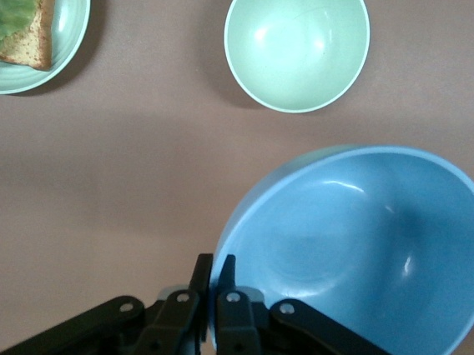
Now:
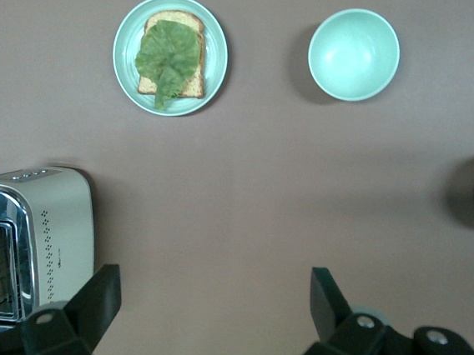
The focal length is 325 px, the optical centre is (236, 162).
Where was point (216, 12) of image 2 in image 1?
out of view
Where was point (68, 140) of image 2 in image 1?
out of view
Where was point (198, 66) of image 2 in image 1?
[36, 12]
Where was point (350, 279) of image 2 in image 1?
hidden
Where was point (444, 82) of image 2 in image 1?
[418, 101]
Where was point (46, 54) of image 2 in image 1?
out of view
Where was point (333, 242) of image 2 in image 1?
hidden
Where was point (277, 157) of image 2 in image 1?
[167, 179]
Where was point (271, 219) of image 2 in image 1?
[152, 265]
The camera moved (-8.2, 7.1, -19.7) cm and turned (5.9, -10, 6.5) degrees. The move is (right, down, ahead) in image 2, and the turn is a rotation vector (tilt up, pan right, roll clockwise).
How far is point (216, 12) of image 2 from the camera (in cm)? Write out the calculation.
Match in image 1: out of view, so can't triangulate
Depth by eye ≈ 55.0 cm
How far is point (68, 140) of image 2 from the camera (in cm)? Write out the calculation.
Match in image 1: out of view, so can't triangulate
Depth by eye ≈ 60.8 cm
